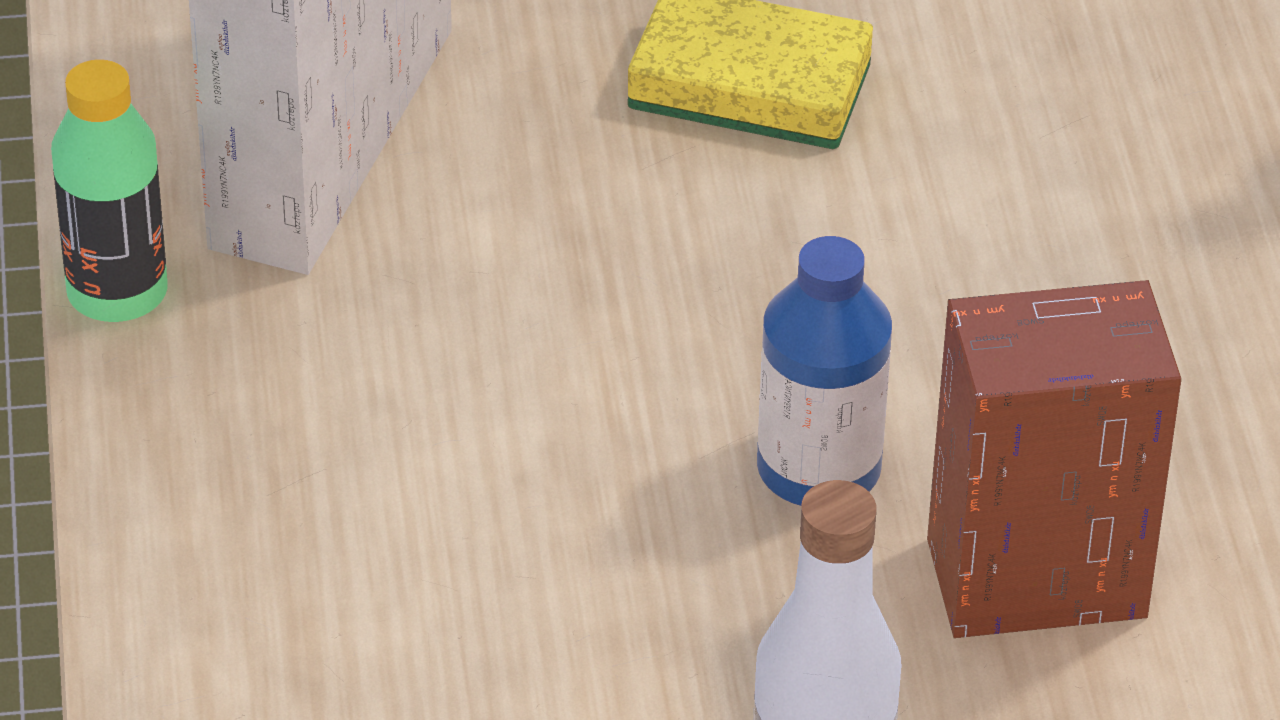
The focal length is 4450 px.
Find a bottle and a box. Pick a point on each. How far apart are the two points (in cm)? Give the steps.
Bottle: pixel (823, 375), depth ≈ 202.8 cm
Box: pixel (1051, 457), depth ≈ 195.6 cm
Gap in the image plane ≈ 10.4 cm
Depth gap = 202.8 − 195.6 = 7.2 cm
Distance = √(gap in the image plane² + depth gap²) = √(10.4² + 7.2²) = 12.6 cm
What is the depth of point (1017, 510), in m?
1.98
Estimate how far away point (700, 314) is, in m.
2.18
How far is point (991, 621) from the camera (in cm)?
202.8
